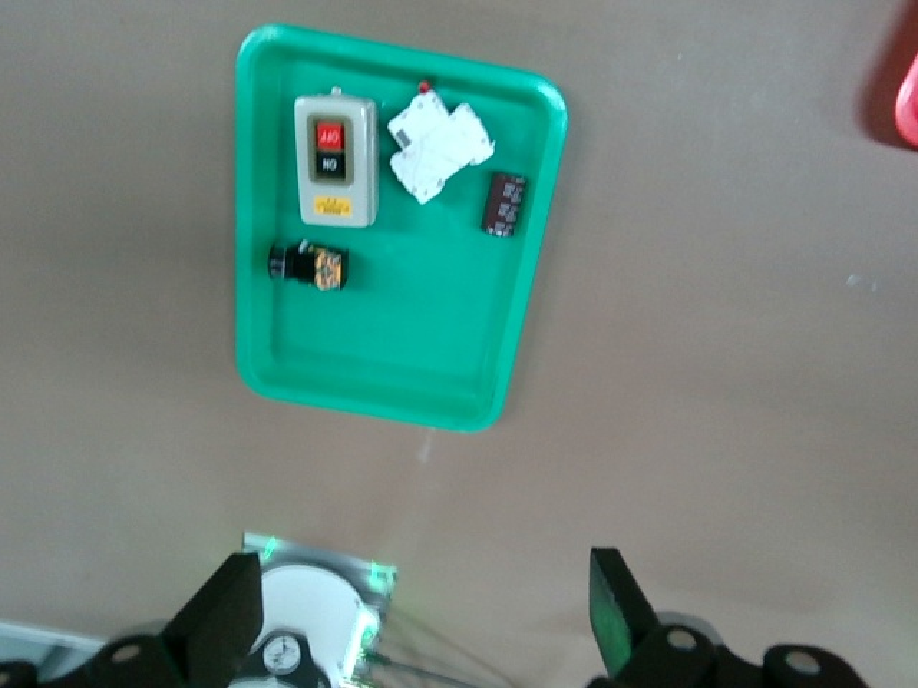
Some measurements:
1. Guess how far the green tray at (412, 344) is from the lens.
Around 554 millimetres
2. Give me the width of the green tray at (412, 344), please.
Around 262 millimetres
